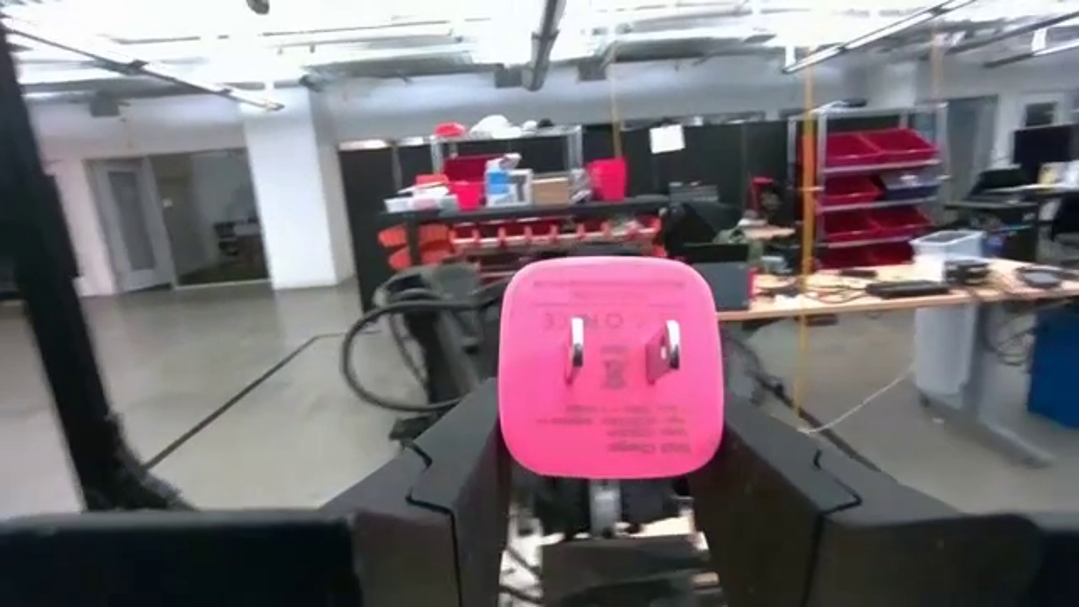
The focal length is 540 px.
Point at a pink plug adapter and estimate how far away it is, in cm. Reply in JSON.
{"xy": [609, 348], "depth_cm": 8.6}
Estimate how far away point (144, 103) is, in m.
5.139
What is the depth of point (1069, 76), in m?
4.855
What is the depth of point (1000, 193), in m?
4.448
